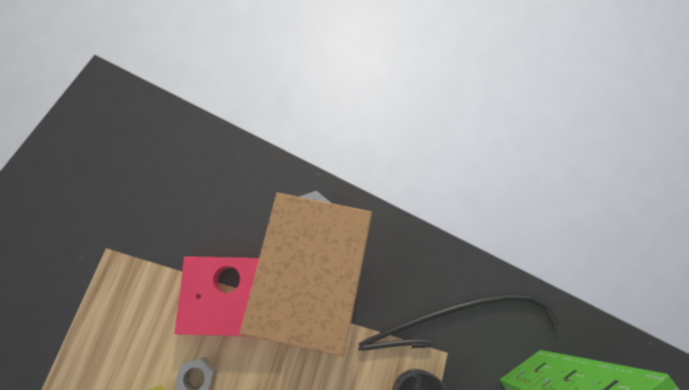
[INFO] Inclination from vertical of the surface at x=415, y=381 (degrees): 90
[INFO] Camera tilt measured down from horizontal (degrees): 74
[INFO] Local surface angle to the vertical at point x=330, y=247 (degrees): 90
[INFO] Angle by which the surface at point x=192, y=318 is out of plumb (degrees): 90
